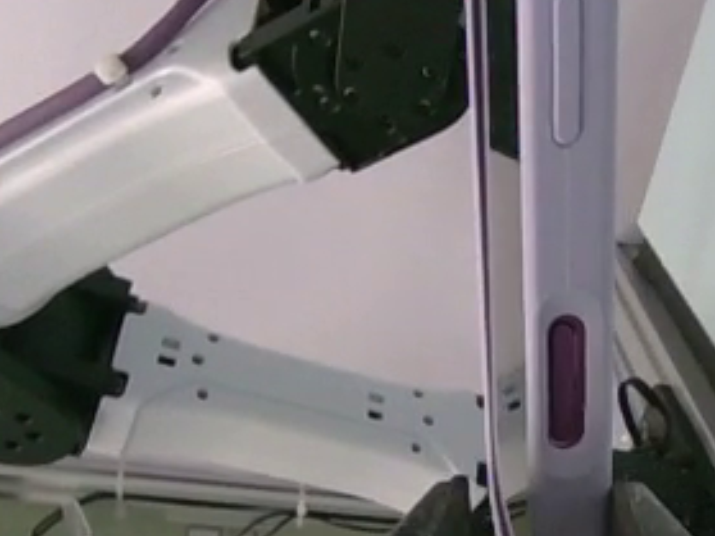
A string stretched from the point at (362, 434) to the point at (403, 503) would measure 5.1 cm.
A string stretched from the point at (244, 88) to the point at (629, 370) would measure 46.9 cm.
A string stretched from the point at (32, 52) to the point at (78, 416) would measure 37.8 cm.
The range offset of the point at (321, 360) beyond the point at (244, 88) is 54.1 cm.
Of the point at (78, 416) and the point at (629, 370), the camera is farther from the point at (629, 370).
The extra depth of the point at (32, 52) over the point at (403, 503) is 23.4 cm.
The point at (362, 434) has a depth from the camera of 51.6 cm.
